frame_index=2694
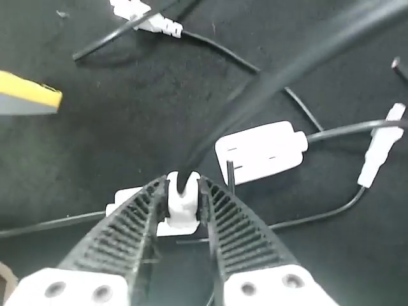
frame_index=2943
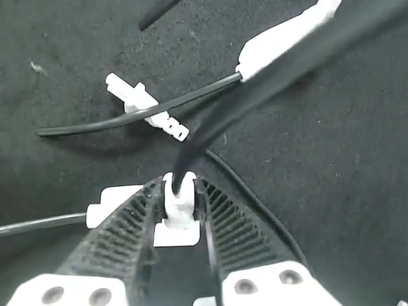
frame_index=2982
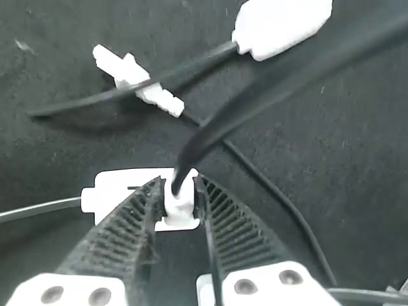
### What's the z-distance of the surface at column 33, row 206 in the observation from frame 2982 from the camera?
About 15.0 cm.

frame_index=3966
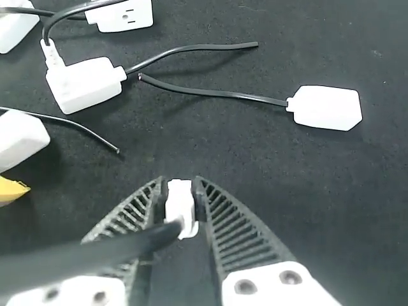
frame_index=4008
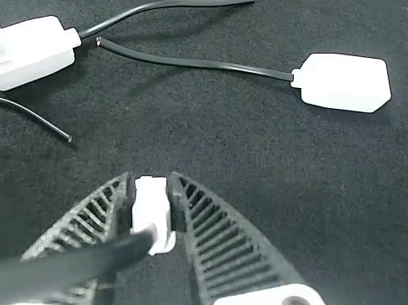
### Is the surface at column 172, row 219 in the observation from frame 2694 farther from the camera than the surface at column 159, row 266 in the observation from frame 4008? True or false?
False.

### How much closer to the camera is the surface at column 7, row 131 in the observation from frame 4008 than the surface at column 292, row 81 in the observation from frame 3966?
4.6 cm.

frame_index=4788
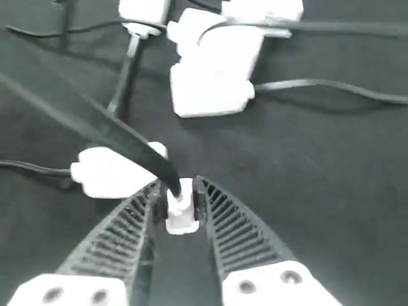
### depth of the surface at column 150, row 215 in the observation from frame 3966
About 10.7 cm.

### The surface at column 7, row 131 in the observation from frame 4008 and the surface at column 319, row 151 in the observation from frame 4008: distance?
About 18.0 cm.

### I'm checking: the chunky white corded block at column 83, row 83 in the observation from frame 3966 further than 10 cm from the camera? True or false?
True.

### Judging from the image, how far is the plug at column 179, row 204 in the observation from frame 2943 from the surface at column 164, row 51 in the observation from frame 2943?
About 10.8 cm.

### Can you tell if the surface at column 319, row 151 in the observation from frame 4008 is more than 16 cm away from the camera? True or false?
True.

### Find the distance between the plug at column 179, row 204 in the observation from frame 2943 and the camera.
About 12.1 cm.

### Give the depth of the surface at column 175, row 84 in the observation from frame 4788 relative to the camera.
About 19.3 cm.

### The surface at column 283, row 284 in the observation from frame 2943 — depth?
About 7.5 cm.

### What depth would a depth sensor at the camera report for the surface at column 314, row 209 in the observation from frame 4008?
About 21.7 cm.

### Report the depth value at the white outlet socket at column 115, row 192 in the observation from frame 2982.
About 13.3 cm.

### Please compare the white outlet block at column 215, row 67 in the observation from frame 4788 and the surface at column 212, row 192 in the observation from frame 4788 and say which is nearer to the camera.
The surface at column 212, row 192 in the observation from frame 4788.

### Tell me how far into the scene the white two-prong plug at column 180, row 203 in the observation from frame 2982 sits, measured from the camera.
About 12.1 cm.

